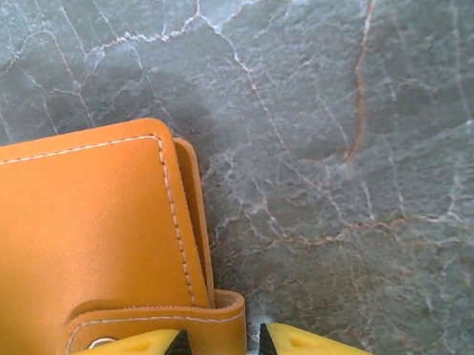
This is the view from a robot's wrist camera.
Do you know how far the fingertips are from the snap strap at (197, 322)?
approx 0.012 m

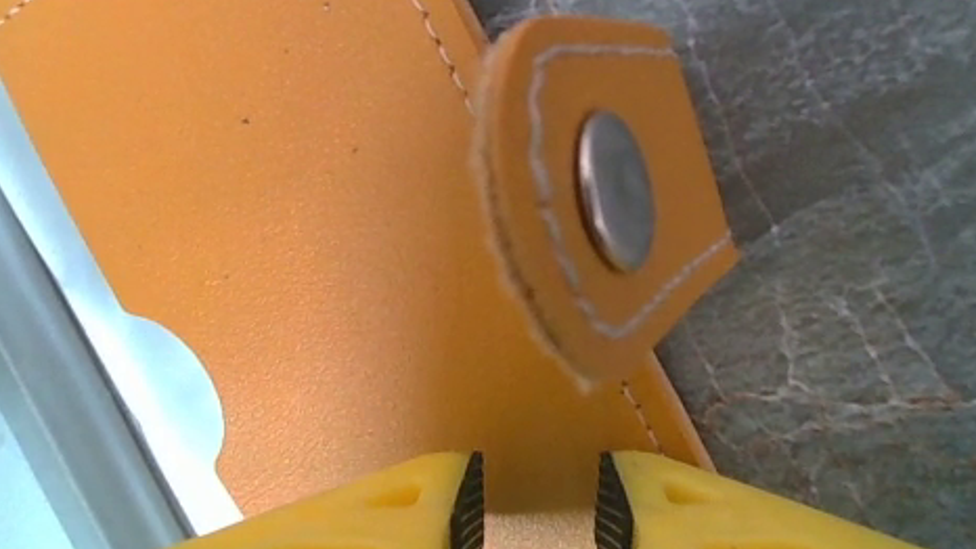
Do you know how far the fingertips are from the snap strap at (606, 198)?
approx 0.044 m

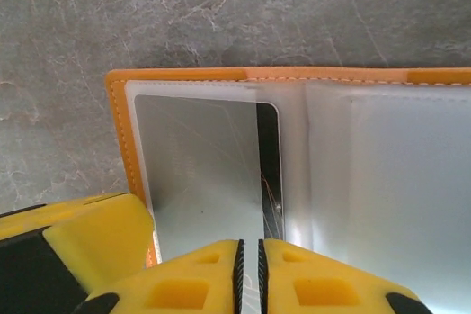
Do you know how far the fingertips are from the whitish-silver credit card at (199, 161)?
approx 0.033 m

